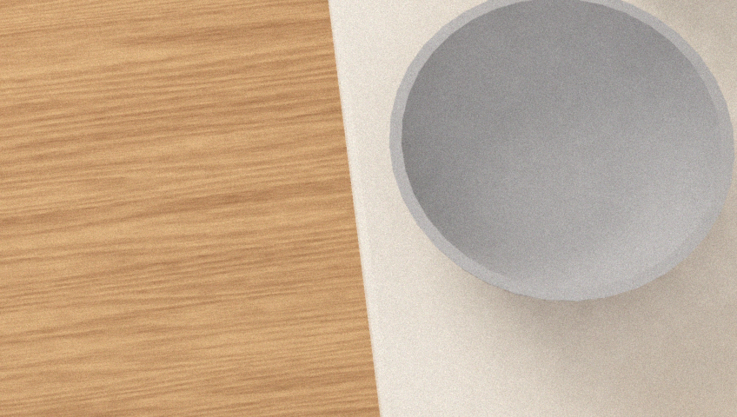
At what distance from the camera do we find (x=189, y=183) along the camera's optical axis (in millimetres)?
1051

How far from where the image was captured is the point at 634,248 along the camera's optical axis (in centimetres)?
36.3

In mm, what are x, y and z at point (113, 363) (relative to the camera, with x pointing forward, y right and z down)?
(1001, -173, 105)

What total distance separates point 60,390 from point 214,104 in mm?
234

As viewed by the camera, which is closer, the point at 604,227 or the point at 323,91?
the point at 604,227

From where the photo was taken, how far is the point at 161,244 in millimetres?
1034

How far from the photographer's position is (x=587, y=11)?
1.224 ft

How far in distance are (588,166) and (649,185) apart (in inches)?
0.63

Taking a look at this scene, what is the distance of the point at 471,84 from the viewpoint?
0.380 metres

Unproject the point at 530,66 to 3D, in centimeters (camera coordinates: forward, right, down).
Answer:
(38.3, 4.2, -3.7)

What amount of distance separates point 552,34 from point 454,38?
0.091ft

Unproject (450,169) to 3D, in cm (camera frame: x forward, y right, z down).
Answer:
(37.5, 2.1, -1.0)

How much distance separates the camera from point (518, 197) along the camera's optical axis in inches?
14.71

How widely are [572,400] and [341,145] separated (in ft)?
2.337

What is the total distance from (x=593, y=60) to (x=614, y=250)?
51 mm

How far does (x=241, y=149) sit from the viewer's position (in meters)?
1.060

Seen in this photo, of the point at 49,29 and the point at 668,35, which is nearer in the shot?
the point at 668,35

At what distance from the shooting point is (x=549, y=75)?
384 millimetres

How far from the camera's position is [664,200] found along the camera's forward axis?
0.368 metres

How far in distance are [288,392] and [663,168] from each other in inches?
25.46
